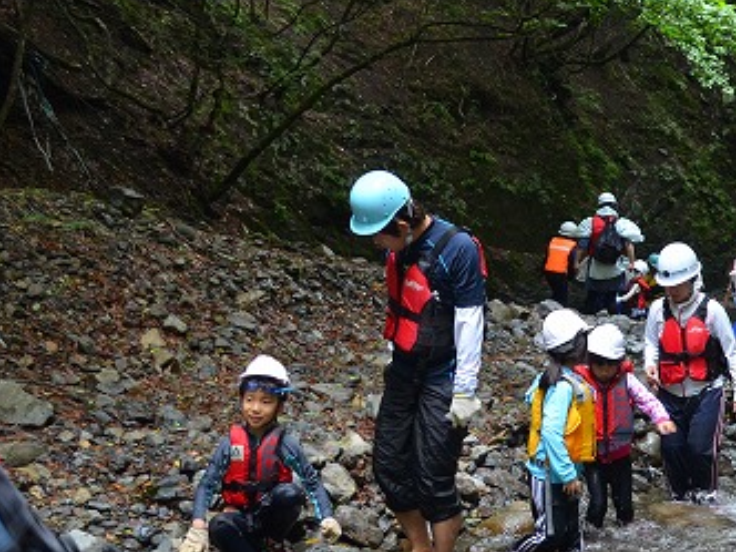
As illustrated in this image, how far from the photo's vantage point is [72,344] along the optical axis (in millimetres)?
9606

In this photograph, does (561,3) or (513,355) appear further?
(561,3)

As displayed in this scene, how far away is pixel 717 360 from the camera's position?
355 inches

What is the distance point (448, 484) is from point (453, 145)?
11286 mm

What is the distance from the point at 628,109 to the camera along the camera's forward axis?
73.0 ft

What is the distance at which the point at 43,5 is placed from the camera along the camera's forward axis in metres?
13.8

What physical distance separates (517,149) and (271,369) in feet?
41.7

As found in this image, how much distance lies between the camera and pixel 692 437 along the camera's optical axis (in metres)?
9.30

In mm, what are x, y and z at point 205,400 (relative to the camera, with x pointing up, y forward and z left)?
(-1007, 9551, 1273)

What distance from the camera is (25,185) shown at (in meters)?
11.8

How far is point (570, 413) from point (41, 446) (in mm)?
3595

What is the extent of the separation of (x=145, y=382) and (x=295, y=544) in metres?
2.62

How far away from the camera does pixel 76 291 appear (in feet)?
33.6

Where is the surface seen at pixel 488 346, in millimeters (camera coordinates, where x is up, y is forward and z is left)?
(-823, 13392, -1408)

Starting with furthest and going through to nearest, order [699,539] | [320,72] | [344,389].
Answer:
[320,72], [344,389], [699,539]

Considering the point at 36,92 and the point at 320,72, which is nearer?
the point at 36,92

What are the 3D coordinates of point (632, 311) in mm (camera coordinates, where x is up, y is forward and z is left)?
(-480, 15728, -3654)

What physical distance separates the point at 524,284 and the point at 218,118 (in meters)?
5.40

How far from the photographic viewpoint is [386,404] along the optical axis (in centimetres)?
689

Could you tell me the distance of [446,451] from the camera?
6.82m

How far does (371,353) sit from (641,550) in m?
4.10

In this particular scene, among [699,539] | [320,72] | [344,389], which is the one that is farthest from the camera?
[320,72]

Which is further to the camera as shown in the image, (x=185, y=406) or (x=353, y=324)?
(x=353, y=324)
